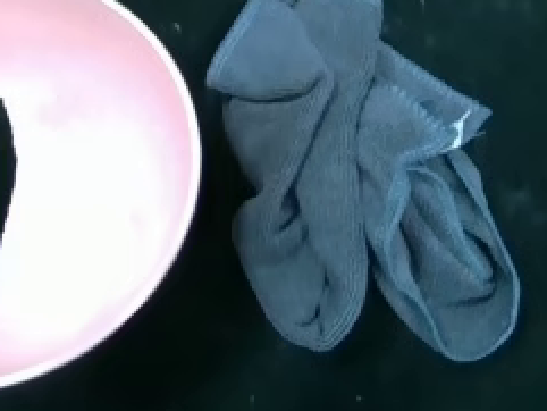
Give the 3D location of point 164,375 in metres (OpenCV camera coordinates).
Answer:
(-0.042, 0.064, 0.282)

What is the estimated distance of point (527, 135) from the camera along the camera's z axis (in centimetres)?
34.0

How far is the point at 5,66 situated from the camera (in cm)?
28.1

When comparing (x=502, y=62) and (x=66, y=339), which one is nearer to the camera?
(x=66, y=339)

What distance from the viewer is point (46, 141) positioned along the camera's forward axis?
29.3 cm

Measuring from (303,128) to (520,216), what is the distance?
0.114 m

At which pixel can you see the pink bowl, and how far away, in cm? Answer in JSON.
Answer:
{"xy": [80, 164], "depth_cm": 29.4}

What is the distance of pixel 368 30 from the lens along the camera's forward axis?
309 mm

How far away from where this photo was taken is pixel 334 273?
0.864 ft

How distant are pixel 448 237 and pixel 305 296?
0.059 metres

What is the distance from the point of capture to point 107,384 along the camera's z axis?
0.279m

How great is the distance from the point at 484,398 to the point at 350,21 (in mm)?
159

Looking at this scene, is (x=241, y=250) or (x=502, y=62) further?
(x=502, y=62)

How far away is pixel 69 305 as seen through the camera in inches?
10.76

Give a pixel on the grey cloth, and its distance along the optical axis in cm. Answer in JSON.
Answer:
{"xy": [364, 175], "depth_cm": 26.4}

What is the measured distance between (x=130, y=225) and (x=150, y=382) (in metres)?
0.059

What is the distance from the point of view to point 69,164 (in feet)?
0.963

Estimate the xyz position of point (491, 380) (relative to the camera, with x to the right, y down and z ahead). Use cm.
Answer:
(8.4, 6.7, 29.9)
